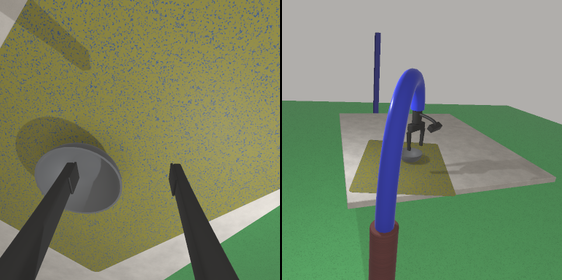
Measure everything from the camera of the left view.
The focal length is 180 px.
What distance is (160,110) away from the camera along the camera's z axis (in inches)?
9.98

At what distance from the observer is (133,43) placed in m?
0.213

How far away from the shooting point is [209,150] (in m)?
0.284

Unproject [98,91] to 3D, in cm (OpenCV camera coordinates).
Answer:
(-5.6, -6.4, 24.1)

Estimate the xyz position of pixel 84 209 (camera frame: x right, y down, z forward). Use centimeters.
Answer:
(-9.1, 11.3, 29.3)

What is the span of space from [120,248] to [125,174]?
8.70 inches

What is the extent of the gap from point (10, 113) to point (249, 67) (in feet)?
1.054

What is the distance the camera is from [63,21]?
0.661 ft

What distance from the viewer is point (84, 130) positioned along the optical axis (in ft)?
0.883

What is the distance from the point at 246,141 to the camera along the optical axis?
276mm

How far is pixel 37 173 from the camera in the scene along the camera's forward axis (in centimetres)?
25.3

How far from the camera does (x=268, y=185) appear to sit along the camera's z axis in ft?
1.040

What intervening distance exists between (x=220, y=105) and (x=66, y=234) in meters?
0.400

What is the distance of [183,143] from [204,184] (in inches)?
3.58

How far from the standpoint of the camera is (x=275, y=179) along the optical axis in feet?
1.019

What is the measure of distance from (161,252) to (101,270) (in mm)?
178

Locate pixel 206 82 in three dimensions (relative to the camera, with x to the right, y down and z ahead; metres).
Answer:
(0.082, -0.071, 0.235)
